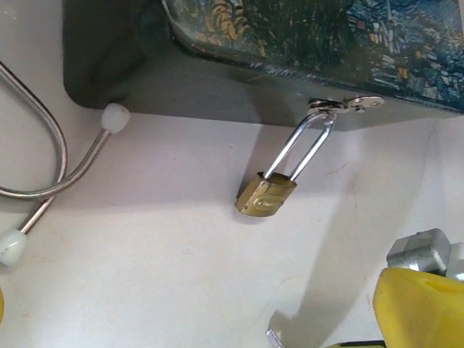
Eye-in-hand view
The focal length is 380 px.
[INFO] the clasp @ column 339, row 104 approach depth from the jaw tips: 10.4 centimetres.
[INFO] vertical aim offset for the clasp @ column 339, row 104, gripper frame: 1.3 centimetres up.
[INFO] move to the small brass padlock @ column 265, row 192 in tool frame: 4.6 centimetres to the right, 4.2 centimetres down and 11.2 centimetres forward.
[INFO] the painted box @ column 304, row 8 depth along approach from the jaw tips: 8.5 centimetres.
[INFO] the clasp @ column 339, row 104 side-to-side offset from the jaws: 7.5 centimetres to the right.
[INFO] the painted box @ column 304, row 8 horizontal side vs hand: Right.
